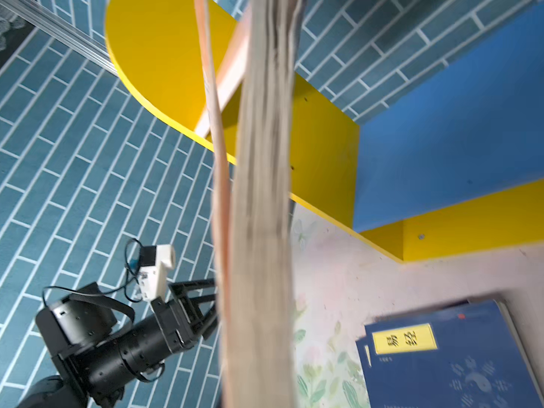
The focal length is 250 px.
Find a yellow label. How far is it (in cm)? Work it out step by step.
Pixel: (410, 338)
Opposite edges: (374, 345), (433, 336)
Size in the image = sqrt((433 - 374)^2 + (345 - 336)^2) = 60 px
True size: about 8.7 cm
Distance = focal length * true size / size in the image = 250 * 8.7 / 60 = 36.2 cm
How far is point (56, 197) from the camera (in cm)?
58.4
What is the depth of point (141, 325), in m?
0.297
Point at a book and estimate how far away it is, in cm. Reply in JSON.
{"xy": [450, 375], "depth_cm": 32.7}
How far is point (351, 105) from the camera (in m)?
0.630
